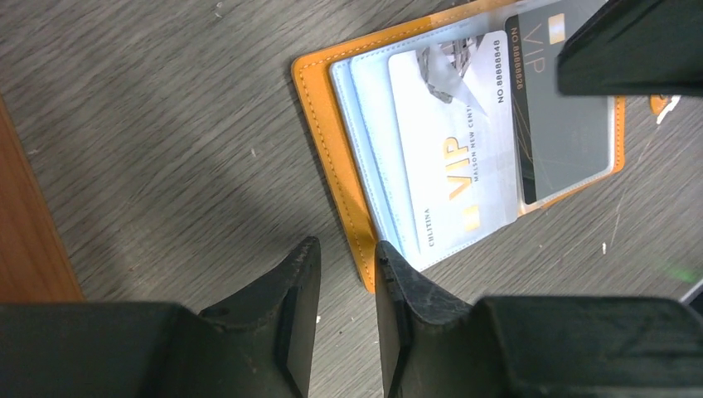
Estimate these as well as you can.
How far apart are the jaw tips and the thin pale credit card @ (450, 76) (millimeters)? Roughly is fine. 80 mm.
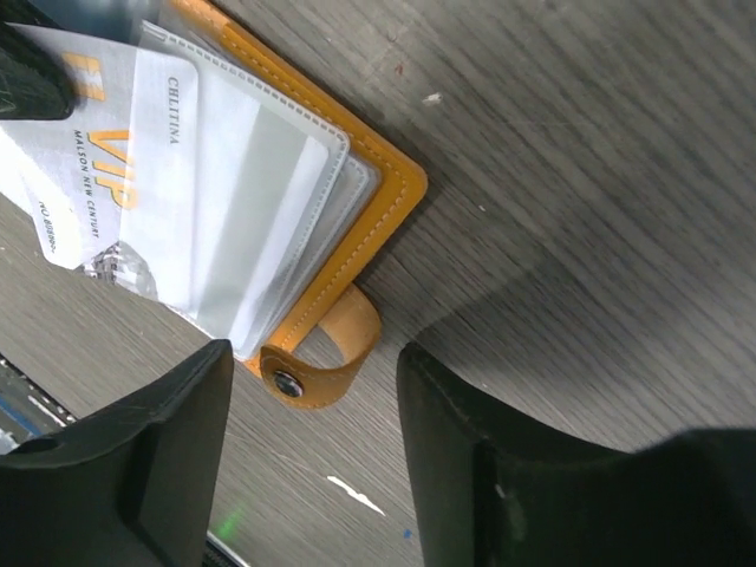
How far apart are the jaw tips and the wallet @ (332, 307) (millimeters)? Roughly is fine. 14 mm.
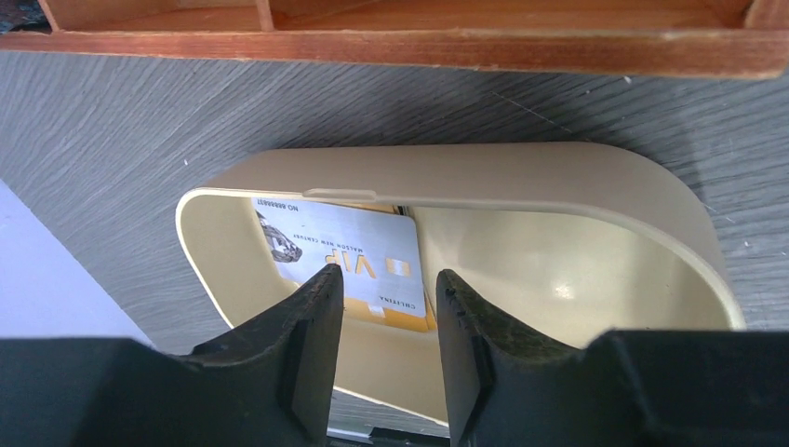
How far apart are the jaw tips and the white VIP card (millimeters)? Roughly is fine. 45 mm.
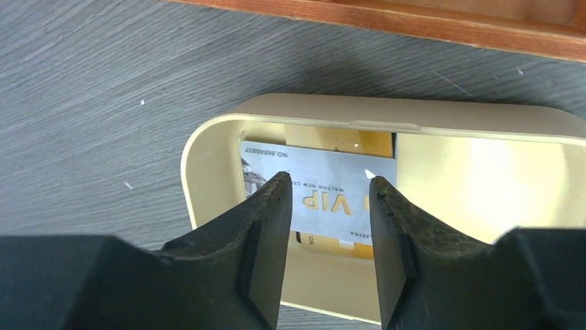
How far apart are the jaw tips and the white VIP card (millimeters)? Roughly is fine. 31 mm.
